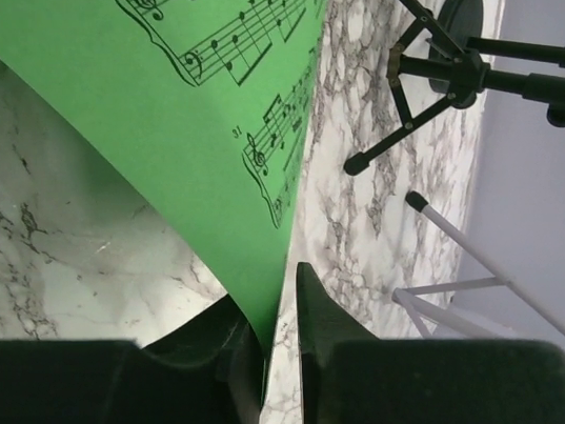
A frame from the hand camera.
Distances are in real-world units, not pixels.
Can you estimate how far pixel (x=33, y=291) is from pixel (x=366, y=15)? A rough figure will do.
Answer: Around 29 centimeters.
Quick one: pixel (x=75, y=141) or pixel (x=366, y=15), which is farther out from the camera?
Answer: It would be pixel (x=366, y=15).
Pixel (x=380, y=246) is how far from the camera? A rough figure will do.
Answer: Estimated at 51 centimeters.
What's the straight distance from pixel (x=59, y=194) over to pixel (x=44, y=122)? A rough figure will do.
Answer: 3 centimeters or so.
